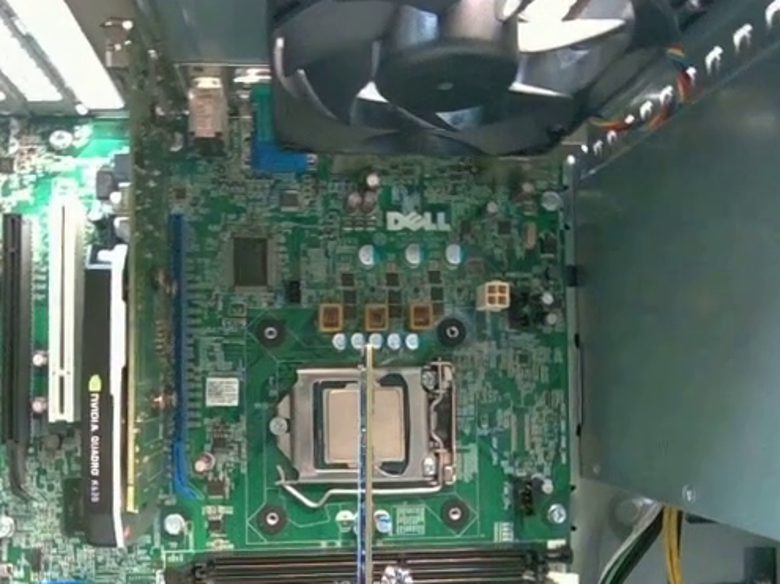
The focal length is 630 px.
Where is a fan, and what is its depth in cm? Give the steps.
Position in the image: (446, 68)
Edges: (273, 63), (637, 73)
Size in the image = sqrt((637 - 273)^2 + (73 - 63)^2) = 364 px
True size: about 9.3 cm
Depth = focal length * true size / size in the image = 630 * 9.3 / 364 = 16.1 cm
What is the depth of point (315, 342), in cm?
25.6
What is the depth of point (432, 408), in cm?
25.5
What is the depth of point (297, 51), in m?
0.160
